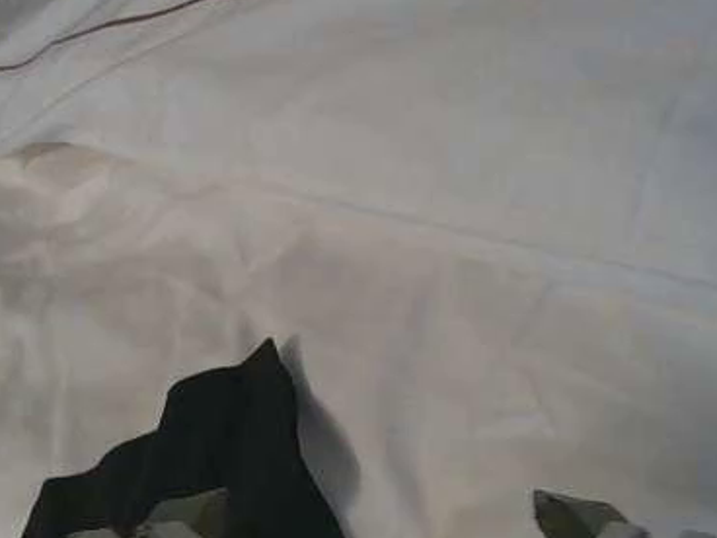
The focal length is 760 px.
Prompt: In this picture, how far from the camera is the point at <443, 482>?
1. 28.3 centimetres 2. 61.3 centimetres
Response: 1.

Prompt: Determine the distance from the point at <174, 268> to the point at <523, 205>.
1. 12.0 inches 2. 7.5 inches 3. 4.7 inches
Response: 1.

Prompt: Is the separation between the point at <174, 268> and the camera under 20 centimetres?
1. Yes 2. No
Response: 2.

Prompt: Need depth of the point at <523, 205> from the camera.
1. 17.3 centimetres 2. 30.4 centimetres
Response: 2.

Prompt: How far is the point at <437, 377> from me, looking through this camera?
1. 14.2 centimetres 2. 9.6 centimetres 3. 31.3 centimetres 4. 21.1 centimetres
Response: 3.

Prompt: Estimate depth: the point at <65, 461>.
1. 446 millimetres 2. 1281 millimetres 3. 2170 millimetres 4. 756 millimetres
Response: 1.

